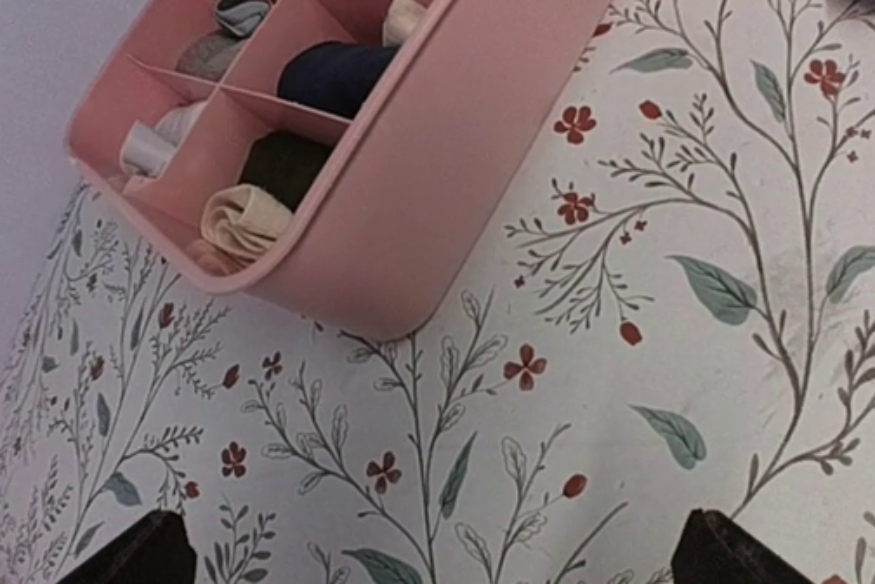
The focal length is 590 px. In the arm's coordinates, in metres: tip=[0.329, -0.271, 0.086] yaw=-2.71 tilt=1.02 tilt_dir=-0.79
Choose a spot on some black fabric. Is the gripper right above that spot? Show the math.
Black fabric: pixel (330, 77)
Where the gripper would land: (570, 542)
Gap right in the image: about -0.062 m
Gap up in the image: about 0.165 m
Image right, in the arm's axes = (cos(yaw), sin(yaw)) = (cos(-2.71), sin(-2.71)) = (-0.908, -0.418)
Image up, in the arm's axes = (-sin(yaw), cos(yaw)) = (0.418, -0.908)
Move = gap right * image right + gap up * image up = -0.062 * (-0.908, -0.418) + 0.165 * (0.418, -0.908) = (0.125, -0.124) m
Goal = tip + move = (0.329, -0.271) + (0.125, -0.124) = (0.454, -0.395) m
Length of the move = sqrt(0.125^2 + (-0.124)^2) = 0.176 m
Lined up (within 0.02 m)? 0.176 >= 0.02, so no
